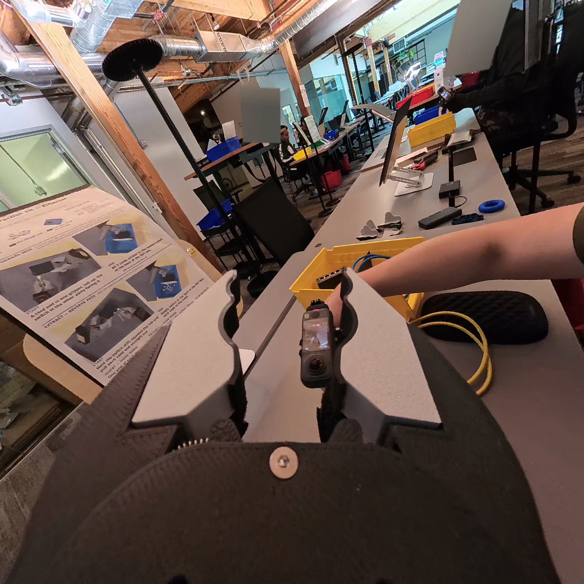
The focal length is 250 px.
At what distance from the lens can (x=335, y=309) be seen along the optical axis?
1.332ft

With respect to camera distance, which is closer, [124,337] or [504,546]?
[504,546]

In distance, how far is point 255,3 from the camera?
4495 millimetres

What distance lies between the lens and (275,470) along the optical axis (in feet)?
0.165

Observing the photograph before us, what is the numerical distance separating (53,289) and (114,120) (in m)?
3.025

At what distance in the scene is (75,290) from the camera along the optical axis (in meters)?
0.411

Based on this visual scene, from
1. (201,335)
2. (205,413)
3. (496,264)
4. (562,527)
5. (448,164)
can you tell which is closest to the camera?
(205,413)

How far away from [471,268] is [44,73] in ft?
12.238

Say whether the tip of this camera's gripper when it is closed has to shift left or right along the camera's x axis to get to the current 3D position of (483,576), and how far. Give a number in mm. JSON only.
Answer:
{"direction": "right", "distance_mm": 30}

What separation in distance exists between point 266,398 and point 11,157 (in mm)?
4976

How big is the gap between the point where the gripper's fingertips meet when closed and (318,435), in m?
0.371

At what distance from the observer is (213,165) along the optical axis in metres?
2.408

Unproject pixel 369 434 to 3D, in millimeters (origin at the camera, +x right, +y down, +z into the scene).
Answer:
(21, 39, 67)

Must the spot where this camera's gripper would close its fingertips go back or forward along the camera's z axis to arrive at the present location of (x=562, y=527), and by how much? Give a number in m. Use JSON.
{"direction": "forward", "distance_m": 0.093}

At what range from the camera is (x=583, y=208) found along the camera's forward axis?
0.957ft

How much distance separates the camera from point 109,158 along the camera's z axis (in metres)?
3.892

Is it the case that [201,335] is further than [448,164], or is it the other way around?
[448,164]

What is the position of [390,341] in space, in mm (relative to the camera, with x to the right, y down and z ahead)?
(34, 17, 84)

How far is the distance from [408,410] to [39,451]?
116.94 inches

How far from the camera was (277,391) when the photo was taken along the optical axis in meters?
0.522

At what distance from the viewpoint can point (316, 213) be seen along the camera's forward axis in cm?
386.5

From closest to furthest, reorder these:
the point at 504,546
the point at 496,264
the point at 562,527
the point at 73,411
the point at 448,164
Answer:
the point at 504,546 < the point at 562,527 < the point at 496,264 < the point at 448,164 < the point at 73,411

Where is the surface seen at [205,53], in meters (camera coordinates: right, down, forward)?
(-1.358, -3.735, 3.830)

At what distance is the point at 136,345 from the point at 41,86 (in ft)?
11.697

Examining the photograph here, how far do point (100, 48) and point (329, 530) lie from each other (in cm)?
562.1

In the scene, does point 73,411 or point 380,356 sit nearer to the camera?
point 380,356

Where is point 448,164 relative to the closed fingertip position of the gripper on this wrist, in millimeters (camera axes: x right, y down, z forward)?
(824, -657, 1134)
